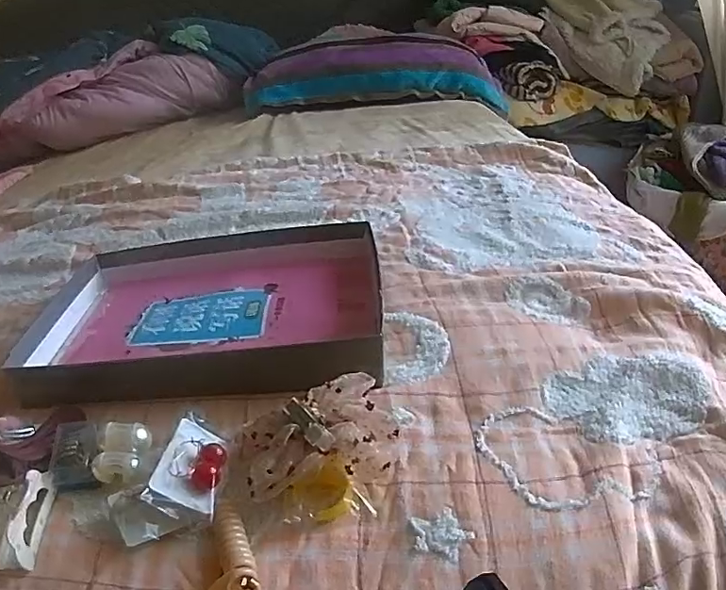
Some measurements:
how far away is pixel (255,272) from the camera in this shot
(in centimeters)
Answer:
The camera is 58.1 cm from pixel (255,272).
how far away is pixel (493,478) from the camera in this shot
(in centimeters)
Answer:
The camera is 32.9 cm from pixel (493,478).
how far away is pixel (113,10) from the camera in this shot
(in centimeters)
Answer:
The camera is 197.1 cm from pixel (113,10).
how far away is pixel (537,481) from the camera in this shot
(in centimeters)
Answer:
The camera is 32.6 cm from pixel (537,481).
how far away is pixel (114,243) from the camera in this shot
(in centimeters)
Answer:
The camera is 68.0 cm from pixel (114,243).
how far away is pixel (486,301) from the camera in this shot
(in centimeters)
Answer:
The camera is 50.2 cm from pixel (486,301).
